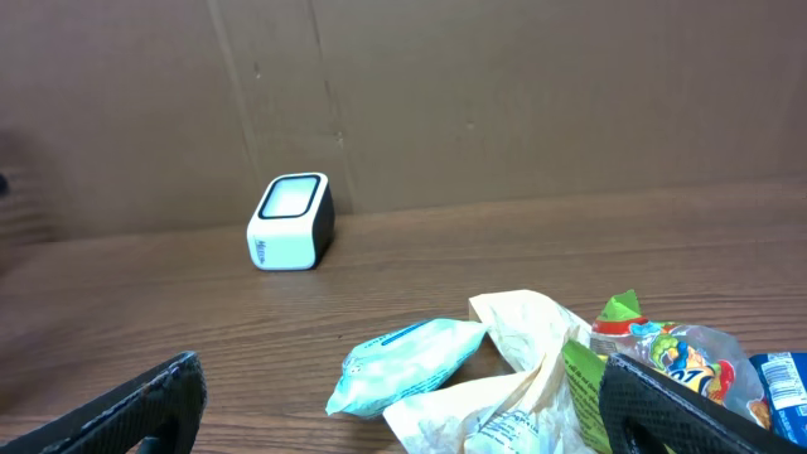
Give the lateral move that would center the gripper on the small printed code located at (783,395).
It's 22 cm to the right.

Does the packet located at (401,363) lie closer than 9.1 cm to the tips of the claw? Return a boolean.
False

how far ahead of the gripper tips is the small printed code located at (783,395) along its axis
Roughly 11 cm ahead of the tips.

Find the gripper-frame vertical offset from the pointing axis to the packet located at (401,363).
It's 14 cm down in the gripper's frame.

